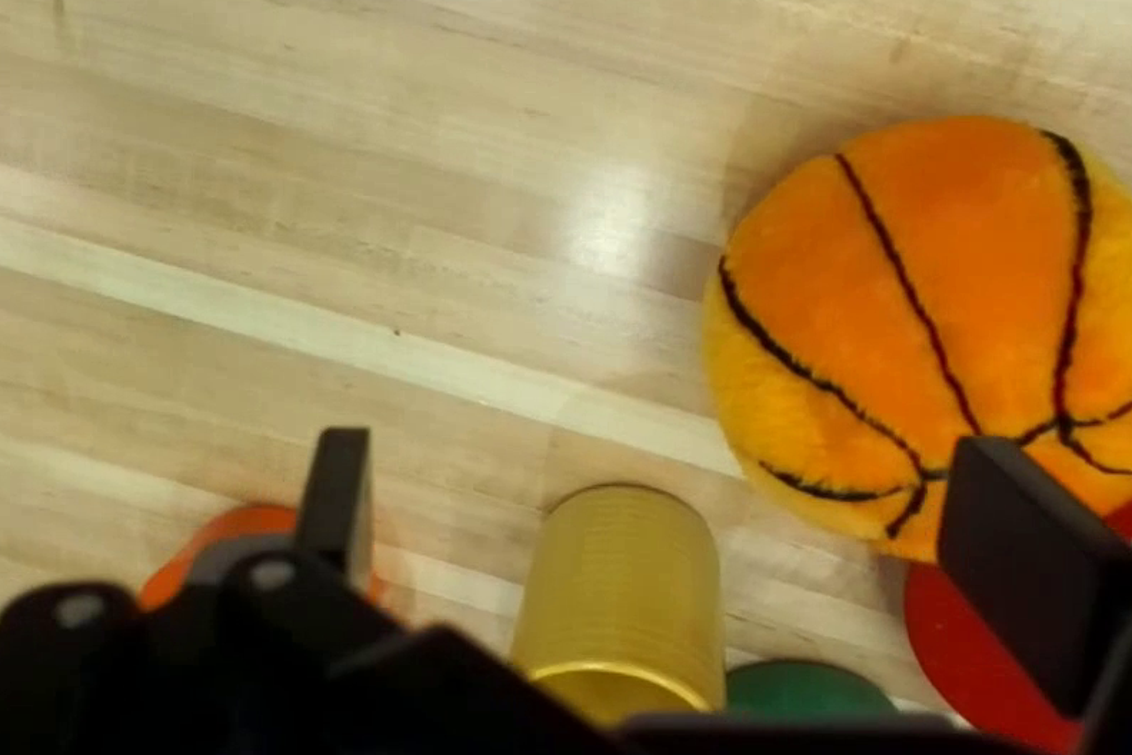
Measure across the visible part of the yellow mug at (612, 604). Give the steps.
Actual size ≈ 8.0 cm
Opposite edges: (521, 610), (719, 599)
Size in pixels = √((719 - 521)² + (610 - 599)²) = 198 px
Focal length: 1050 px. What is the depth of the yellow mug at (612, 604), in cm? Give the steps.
Distance = focal length · actual size / size in pixels = 1050 · 8.0 / 198 = 42.4 cm
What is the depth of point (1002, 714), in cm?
45.8
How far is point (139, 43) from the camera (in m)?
0.385
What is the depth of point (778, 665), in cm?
50.0
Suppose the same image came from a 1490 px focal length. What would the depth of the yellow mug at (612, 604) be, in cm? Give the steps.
Distance = focal length · actual size / size in pixels = 1490 · 8.0 / 198 = 60.2 cm
